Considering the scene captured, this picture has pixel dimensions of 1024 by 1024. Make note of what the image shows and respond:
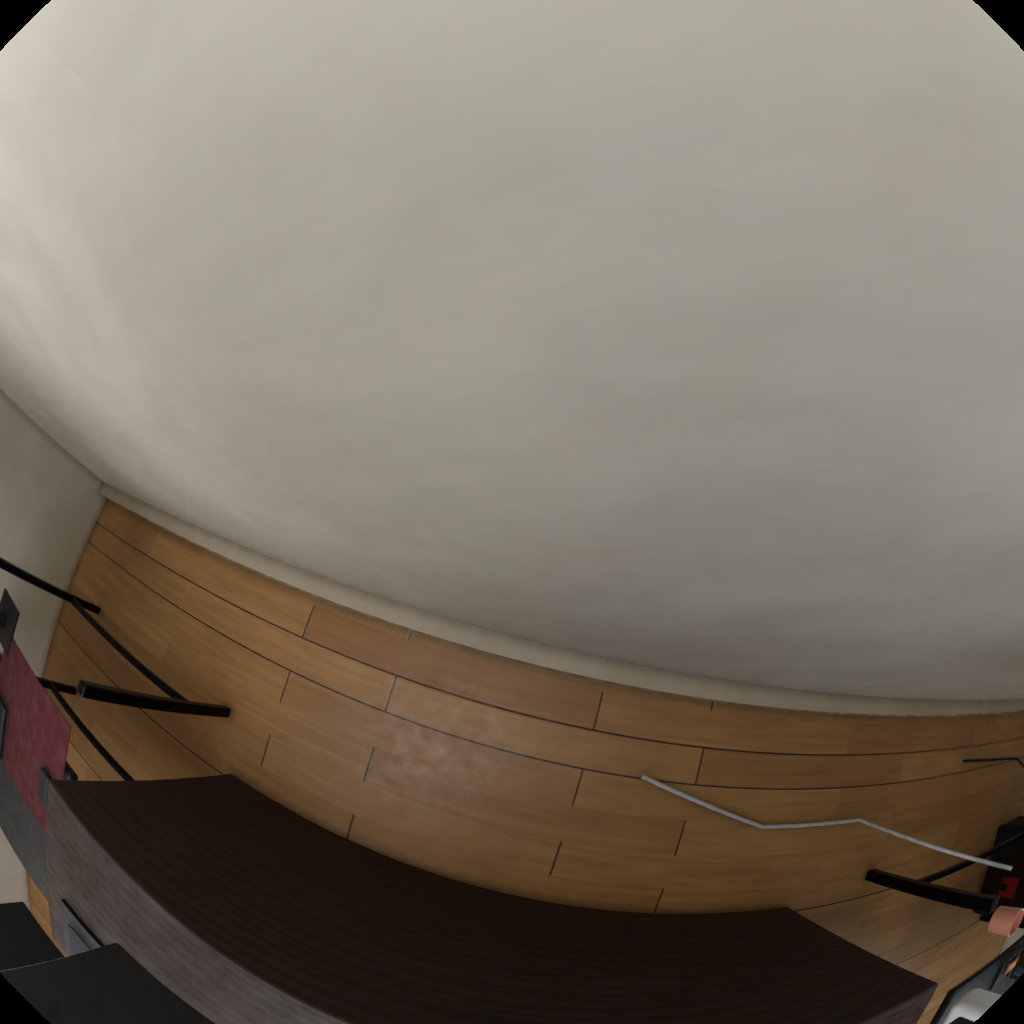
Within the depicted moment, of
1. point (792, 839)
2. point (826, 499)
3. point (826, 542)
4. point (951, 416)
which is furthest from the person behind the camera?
point (792, 839)

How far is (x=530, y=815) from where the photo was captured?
1.048 metres

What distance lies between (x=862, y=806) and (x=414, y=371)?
2.005 metres

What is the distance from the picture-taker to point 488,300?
8.72 inches

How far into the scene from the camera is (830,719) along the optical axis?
1095 millimetres

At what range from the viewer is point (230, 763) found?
1087mm

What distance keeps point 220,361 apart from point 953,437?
0.640 m

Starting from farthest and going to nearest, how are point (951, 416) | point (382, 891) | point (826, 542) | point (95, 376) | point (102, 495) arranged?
point (102, 495), point (382, 891), point (95, 376), point (826, 542), point (951, 416)

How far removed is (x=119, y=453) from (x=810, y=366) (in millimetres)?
1499

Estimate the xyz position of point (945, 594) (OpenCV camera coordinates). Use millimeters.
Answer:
(581, 111, 329)

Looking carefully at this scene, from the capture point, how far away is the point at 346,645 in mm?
1307

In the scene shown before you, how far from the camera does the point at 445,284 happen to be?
217 millimetres

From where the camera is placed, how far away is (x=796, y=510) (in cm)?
30.7

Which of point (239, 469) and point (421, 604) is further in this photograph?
point (421, 604)

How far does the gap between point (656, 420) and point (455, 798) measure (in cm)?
128.3

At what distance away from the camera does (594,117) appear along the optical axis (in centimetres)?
11.3

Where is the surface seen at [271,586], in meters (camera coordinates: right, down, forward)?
(-0.930, 0.288, 1.404)

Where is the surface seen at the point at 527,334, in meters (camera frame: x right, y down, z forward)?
(0.009, -0.108, 0.238)

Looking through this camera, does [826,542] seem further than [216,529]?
No

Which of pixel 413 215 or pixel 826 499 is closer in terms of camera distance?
pixel 413 215

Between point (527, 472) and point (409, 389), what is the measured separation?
0.132 m

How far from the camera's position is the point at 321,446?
0.448 meters

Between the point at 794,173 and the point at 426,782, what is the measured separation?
1463mm
